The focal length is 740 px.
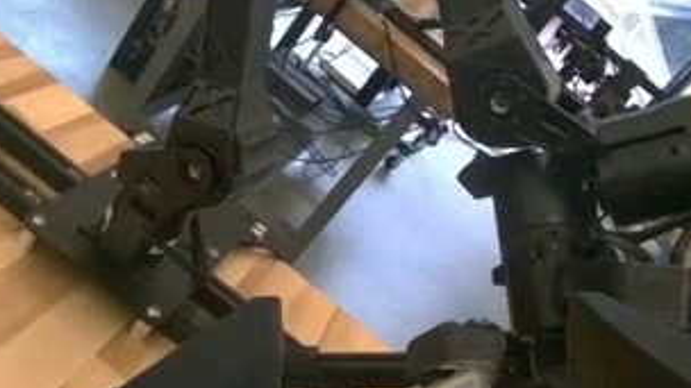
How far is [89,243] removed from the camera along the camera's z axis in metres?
0.552

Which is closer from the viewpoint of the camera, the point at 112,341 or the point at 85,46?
the point at 112,341

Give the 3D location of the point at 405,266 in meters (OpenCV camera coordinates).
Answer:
(0.226, 0.270, 2.735)

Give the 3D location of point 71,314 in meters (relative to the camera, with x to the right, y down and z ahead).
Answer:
(-0.193, 0.085, 0.525)

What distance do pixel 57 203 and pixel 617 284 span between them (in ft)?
1.337

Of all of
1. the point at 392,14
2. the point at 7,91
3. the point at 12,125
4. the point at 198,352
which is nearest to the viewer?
the point at 198,352

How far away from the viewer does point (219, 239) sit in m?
0.644

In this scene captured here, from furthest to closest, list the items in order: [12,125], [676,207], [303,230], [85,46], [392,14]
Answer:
[85,46] > [303,230] > [392,14] > [12,125] > [676,207]

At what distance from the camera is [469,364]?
0.379 meters

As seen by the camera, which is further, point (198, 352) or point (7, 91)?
point (7, 91)

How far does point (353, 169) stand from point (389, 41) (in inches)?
14.77

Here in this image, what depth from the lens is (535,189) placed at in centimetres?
43.2

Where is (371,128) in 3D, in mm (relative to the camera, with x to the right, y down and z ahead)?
(107, -262, 2938)

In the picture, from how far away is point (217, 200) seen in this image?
0.508 m

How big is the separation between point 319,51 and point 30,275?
8.533 ft

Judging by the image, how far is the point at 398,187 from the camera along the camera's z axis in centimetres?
325.0

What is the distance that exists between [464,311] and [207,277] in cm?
224.5

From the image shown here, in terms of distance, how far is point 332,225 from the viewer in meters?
2.622

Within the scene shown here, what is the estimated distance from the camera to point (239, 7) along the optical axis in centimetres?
48.2

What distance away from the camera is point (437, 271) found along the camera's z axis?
9.391 ft

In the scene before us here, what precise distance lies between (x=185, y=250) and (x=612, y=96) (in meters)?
1.571

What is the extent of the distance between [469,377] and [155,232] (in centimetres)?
26.1

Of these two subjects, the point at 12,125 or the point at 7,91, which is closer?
the point at 12,125
